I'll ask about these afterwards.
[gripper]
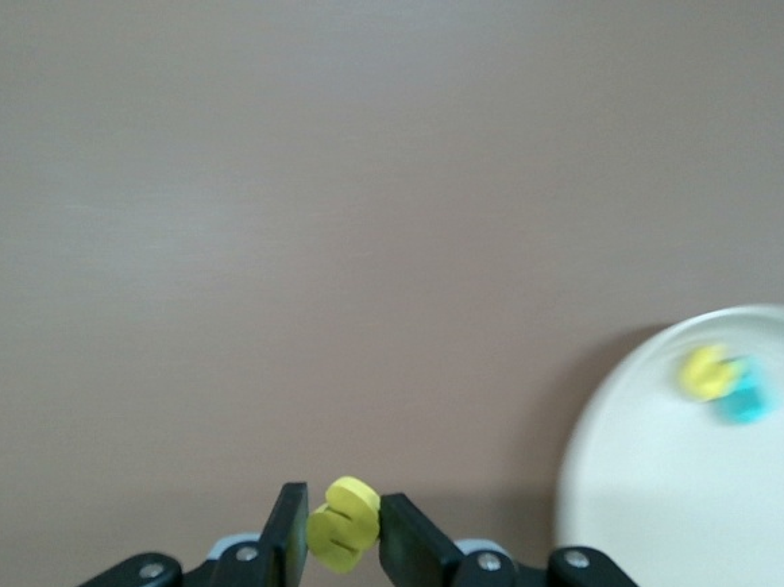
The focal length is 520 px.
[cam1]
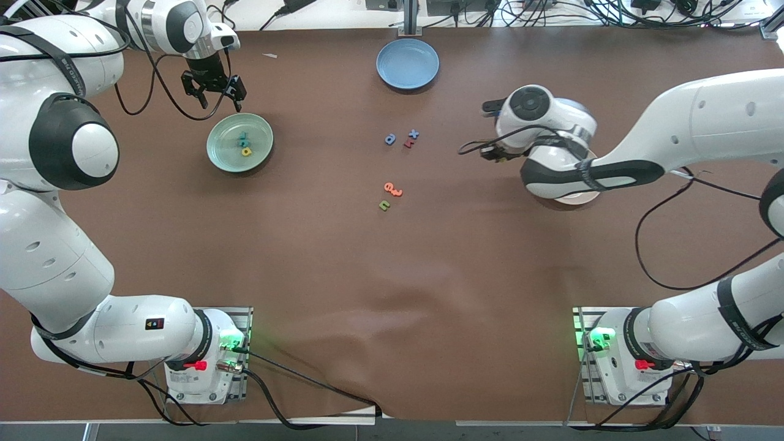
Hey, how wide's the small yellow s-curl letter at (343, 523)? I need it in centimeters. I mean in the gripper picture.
2 centimeters
